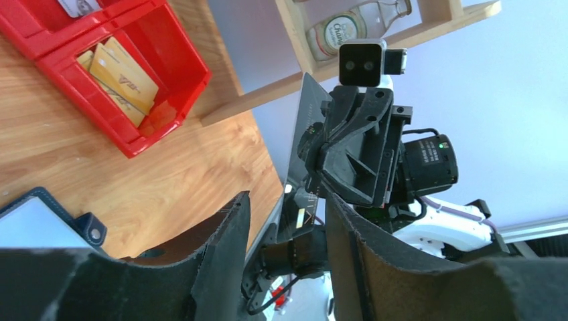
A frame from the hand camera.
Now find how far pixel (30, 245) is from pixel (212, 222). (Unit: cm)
Approximately 21.2 cm.
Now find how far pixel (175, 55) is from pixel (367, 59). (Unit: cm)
Approximately 28.4 cm.
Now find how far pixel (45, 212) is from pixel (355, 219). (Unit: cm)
Approximately 24.9 cm.
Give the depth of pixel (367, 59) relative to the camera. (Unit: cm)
Approximately 27.1 cm.
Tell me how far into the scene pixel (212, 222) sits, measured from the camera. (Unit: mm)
Approximately 100 mm.
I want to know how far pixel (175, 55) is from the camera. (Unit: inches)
Approximately 16.4 in.
